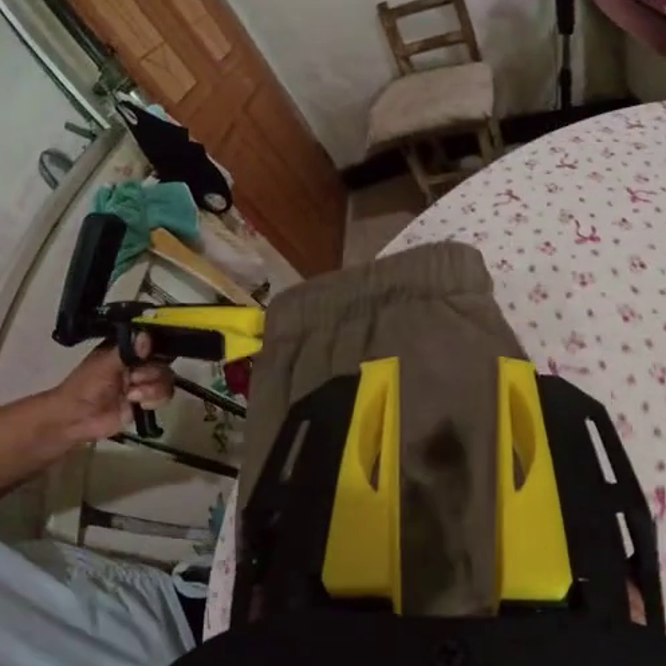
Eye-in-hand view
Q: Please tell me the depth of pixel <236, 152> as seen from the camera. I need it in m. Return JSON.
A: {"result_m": 1.112}
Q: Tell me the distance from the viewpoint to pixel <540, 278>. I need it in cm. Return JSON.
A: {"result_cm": 28.8}
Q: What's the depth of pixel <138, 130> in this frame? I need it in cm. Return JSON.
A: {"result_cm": 60.2}
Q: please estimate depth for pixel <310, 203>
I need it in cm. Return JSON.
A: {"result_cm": 147.3}
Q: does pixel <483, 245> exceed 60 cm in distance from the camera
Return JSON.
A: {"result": false}
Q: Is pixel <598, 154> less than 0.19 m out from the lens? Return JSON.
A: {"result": false}
